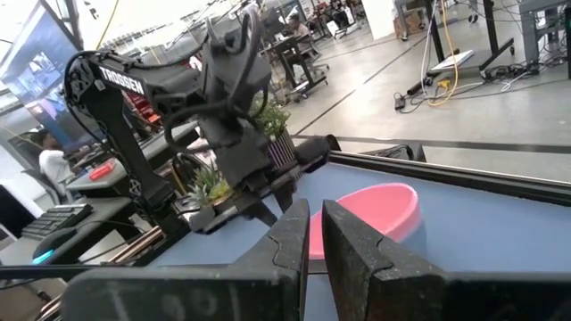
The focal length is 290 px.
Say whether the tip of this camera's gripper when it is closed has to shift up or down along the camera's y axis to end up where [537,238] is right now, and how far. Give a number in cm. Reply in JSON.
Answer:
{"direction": "down", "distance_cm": 6.5}

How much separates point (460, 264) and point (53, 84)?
52.13 inches

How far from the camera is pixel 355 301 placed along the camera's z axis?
7.0 cm

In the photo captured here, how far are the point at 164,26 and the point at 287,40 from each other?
2018 mm

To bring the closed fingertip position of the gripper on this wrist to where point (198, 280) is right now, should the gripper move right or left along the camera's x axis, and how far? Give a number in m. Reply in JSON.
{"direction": "left", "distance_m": 0.021}

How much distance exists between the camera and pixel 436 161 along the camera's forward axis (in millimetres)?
2002

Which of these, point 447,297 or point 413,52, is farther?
point 413,52

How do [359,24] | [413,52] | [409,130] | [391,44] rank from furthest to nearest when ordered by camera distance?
[359,24], [391,44], [413,52], [409,130]

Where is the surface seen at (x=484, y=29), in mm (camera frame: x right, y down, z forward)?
(2392, -1623, 3496)

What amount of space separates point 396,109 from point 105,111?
293.2cm

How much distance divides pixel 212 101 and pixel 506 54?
3.515 metres

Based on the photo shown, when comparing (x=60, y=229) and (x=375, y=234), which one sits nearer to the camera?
(x=375, y=234)

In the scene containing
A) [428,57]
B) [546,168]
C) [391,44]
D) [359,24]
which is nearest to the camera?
[546,168]

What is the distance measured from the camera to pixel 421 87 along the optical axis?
3133mm

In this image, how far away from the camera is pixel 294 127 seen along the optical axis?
3858 millimetres

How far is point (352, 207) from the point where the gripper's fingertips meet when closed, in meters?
0.237

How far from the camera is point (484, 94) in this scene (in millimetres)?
2479

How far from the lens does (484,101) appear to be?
2381 mm

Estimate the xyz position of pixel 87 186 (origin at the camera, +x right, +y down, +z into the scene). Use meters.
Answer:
(-0.764, 0.094, 1.085)

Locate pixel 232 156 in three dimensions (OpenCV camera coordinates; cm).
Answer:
(-6.4, -0.6, 33.1)

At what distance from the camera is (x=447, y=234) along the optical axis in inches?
14.64

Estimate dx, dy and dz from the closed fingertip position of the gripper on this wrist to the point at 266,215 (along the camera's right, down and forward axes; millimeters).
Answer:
(-37, 45, 236)

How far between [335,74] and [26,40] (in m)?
4.659

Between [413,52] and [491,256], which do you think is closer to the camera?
[491,256]

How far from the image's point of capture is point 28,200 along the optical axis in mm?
1401

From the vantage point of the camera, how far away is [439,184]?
0.461m

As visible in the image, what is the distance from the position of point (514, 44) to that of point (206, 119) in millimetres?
3635
